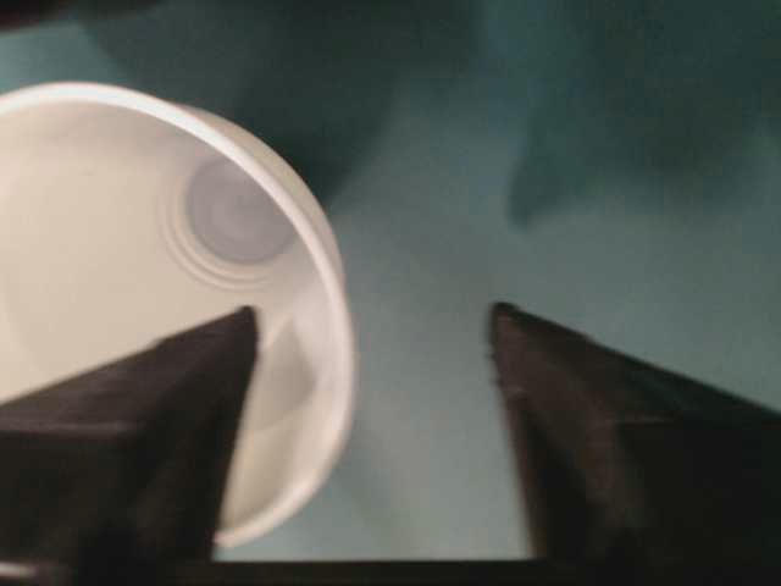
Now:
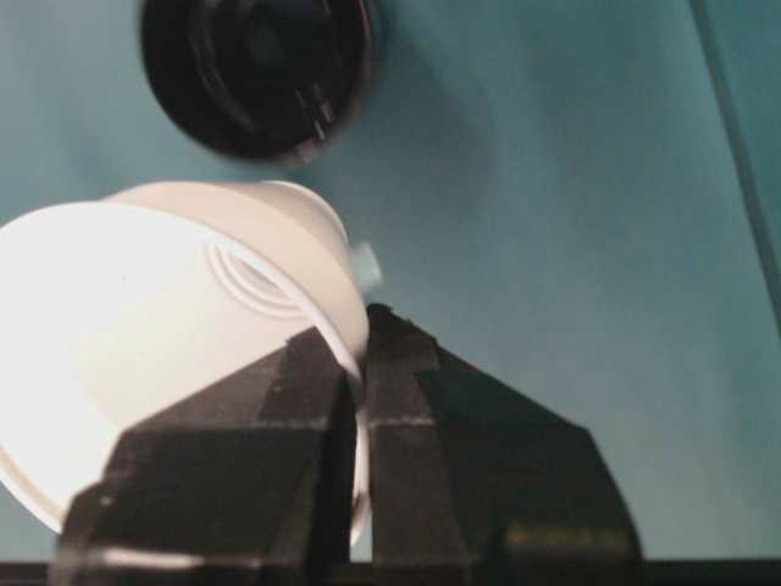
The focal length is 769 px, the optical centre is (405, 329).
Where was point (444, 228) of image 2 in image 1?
[410, 144]
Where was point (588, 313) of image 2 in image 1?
[665, 275]
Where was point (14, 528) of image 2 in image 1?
out of view
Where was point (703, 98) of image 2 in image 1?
out of view
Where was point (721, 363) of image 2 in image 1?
out of view
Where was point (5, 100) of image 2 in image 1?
out of view
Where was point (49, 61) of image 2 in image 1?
out of view
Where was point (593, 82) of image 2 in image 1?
out of view
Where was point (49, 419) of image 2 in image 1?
out of view
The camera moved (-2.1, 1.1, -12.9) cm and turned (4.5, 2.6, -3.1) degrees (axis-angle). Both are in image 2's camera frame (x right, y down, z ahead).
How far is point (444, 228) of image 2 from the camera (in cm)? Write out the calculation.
In image 1: (410, 144)
Lens distortion: small
Without the rotation = (410, 144) rotated by (-4.5, -2.6, 3.1) degrees = (384, 206)
Disparity in x = 384 - 444 = -60 px
Pixels from centre = 384 - 405 = -21 px
Depth = (focal length × move right - pixels from centre × move ahead) / disparity = (769 × (-2.1) - (-21) × (-12.9)) / (-60) = (-1614.9 - 270.9) / (-60) = -1885.8 / (-60) = 31.4 cm
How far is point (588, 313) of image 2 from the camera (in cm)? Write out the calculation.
In image 1: (665, 275)
Lens distortion: small
Without the rotation = (665, 275) rotated by (-4.5, -2.6, 3.1) degrees = (627, 349)
Disparity in x = 627 - 588 = 39 px
Pixels from centre = 627 - 405 = 222 px
Depth = (focal length × move right - pixels from centre × move ahead) / disparity = (769 × (-2.1) - 222 × (-12.9)) / 39 = (-1614.9 - (-2863.8)) / 39 = 1248.9 / 39 = 32.0 cm
